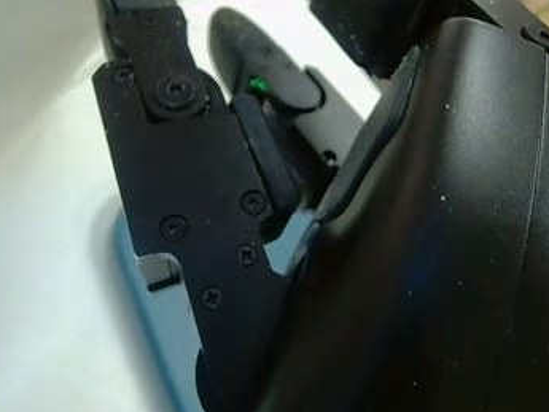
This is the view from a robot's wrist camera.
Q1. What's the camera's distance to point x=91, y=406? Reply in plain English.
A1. Seen from the camera, point x=91, y=406 lies at a depth of 8.5 in.

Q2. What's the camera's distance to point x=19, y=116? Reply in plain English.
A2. Seen from the camera, point x=19, y=116 lies at a depth of 7.0 in.

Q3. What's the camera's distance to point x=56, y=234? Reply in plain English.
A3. Seen from the camera, point x=56, y=234 lies at a depth of 9.1 in.

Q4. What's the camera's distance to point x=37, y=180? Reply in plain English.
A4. Seen from the camera, point x=37, y=180 lies at a depth of 9.2 in.

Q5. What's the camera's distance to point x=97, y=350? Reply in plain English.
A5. Seen from the camera, point x=97, y=350 lies at a depth of 8.9 in.

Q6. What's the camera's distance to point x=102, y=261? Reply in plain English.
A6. Seen from the camera, point x=102, y=261 lies at a depth of 9.5 in.

